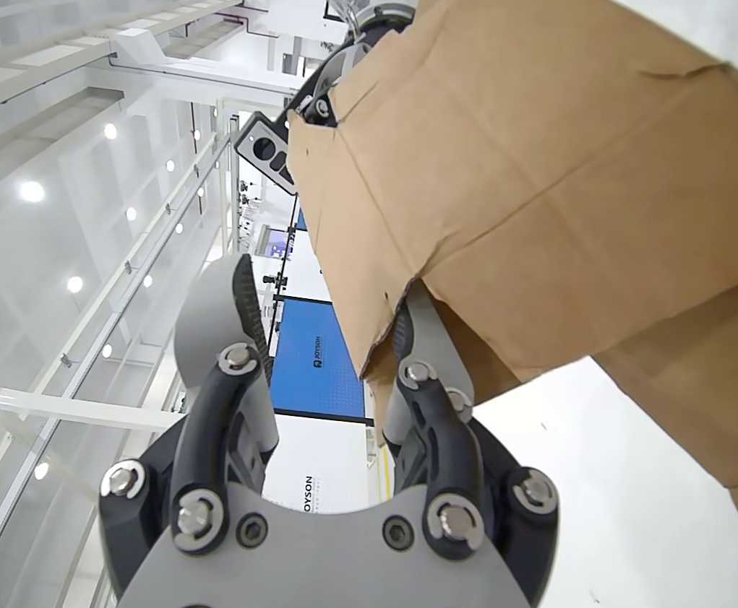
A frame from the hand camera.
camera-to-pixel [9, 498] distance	2.6 meters.
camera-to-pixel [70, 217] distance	3.8 meters.
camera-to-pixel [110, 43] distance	3.9 meters.
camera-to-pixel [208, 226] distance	6.8 meters.
